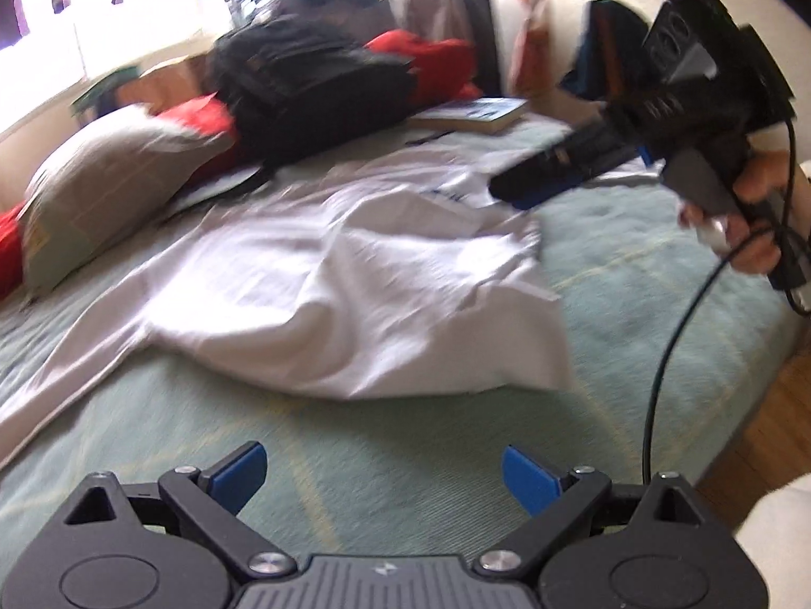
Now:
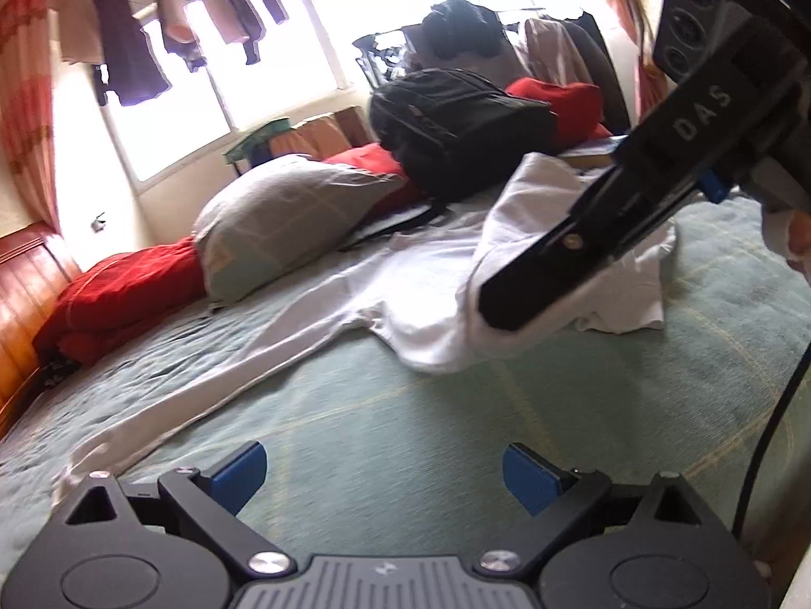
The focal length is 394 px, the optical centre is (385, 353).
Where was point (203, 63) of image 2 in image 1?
[68, 3]
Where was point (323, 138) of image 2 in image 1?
[173, 85]
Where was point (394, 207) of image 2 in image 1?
[223, 168]
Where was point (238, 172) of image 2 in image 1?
[81, 126]
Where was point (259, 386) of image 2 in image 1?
[52, 426]
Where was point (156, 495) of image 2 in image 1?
on the gripper
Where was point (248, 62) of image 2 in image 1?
[113, 2]
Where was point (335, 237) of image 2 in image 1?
[153, 208]
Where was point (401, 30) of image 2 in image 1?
out of view
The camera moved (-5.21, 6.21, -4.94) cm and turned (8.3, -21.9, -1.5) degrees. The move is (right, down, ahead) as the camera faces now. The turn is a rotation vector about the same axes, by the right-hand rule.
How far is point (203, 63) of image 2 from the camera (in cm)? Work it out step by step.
In image 1: (68, 3)
Lens distortion: too large to triangulate
Depth ≈ 172.4 cm
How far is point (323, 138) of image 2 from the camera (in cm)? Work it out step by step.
In image 1: (173, 85)
Lens distortion: too large to triangulate
Depth ≈ 169.6 cm
